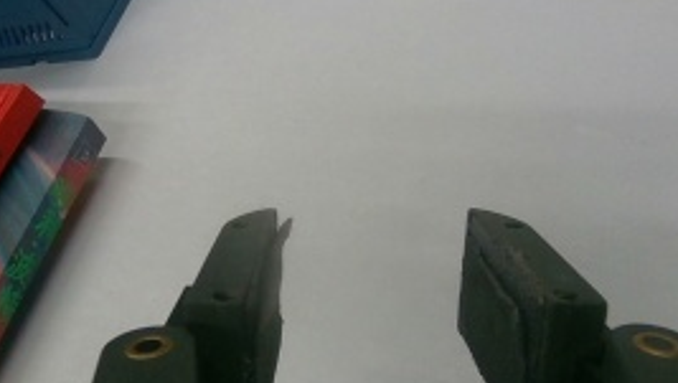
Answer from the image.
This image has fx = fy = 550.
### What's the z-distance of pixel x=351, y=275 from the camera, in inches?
7.1

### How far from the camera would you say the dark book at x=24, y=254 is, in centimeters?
20.1

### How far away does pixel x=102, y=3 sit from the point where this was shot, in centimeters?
29.8

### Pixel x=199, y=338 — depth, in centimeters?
7.1

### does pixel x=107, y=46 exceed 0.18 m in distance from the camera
yes

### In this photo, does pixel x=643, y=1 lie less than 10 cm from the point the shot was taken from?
no

